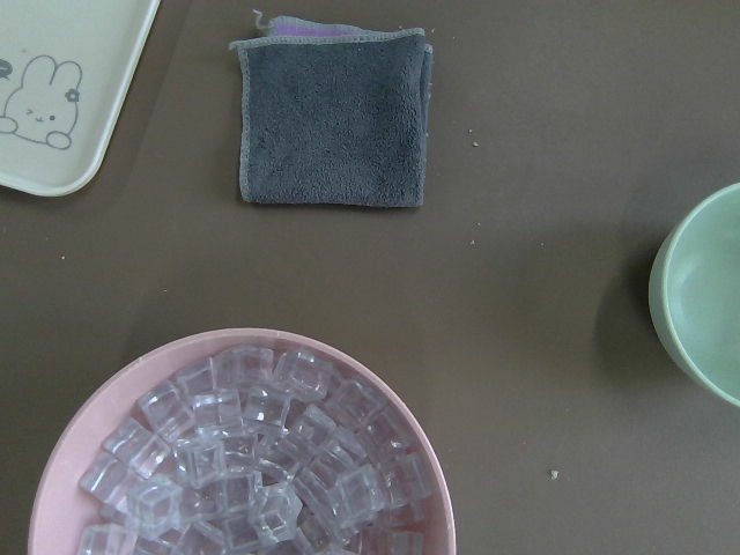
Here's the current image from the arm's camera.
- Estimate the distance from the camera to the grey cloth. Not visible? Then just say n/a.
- About 36.3 cm.
